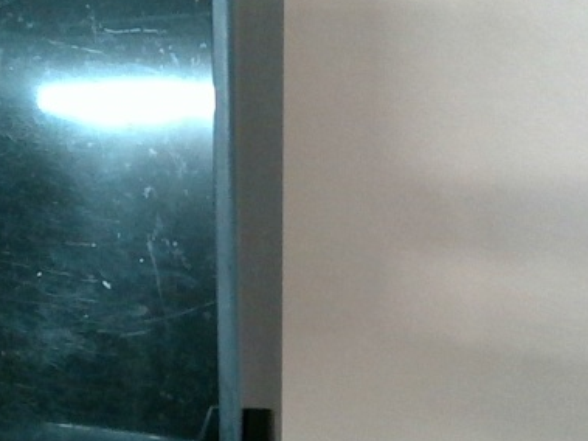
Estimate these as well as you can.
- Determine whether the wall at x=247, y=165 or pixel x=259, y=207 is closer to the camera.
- the wall at x=247, y=165
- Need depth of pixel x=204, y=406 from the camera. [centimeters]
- 24.7 centimeters
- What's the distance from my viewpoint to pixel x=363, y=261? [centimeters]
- 26.8 centimeters
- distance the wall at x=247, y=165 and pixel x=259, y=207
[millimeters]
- 23 millimeters
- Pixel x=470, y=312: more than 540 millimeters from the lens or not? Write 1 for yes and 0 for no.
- 0
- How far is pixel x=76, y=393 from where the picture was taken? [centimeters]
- 25.2 centimeters
